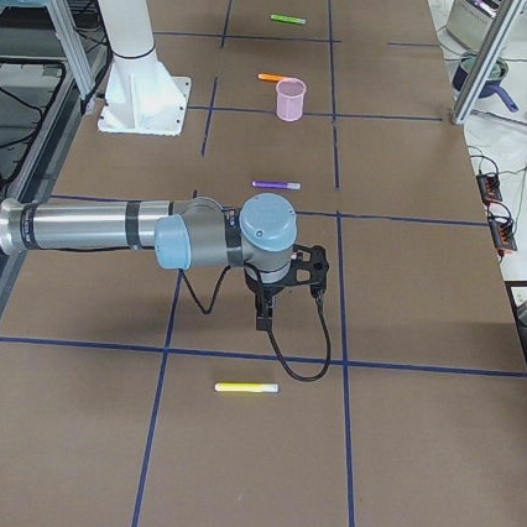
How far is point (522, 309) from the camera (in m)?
1.09
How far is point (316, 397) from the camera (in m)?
0.97
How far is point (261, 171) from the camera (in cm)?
133.3
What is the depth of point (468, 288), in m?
1.12
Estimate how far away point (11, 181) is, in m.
2.25
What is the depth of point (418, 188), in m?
1.30
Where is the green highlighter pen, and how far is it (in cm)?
(280, 17), 177.8 cm
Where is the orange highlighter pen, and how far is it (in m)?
(261, 76), 1.573 m
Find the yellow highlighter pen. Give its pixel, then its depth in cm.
(256, 387), 97.0 cm
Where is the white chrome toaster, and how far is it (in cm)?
(474, 8), 174.5 cm
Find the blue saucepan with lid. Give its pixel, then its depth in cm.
(491, 84), 161.5 cm
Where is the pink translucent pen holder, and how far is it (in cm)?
(290, 97), 139.5 cm
